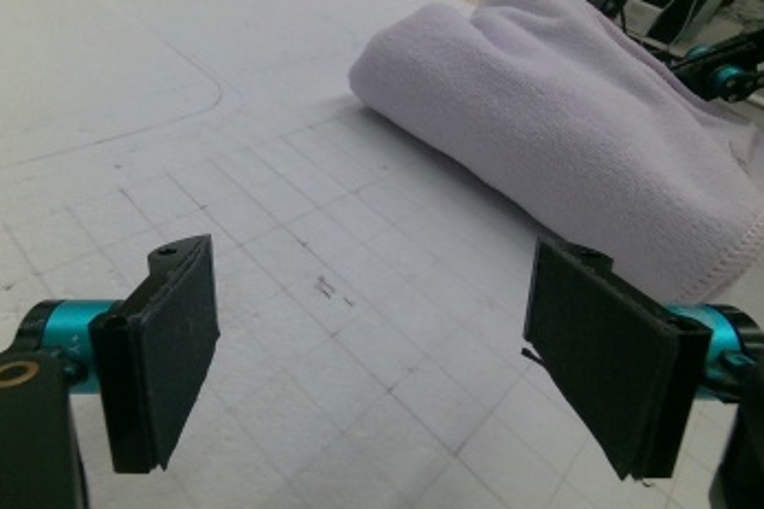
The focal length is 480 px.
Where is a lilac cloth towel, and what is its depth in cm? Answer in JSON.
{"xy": [522, 84], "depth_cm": 20.3}
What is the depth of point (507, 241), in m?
0.202
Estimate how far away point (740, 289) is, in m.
0.211
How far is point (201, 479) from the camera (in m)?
0.113
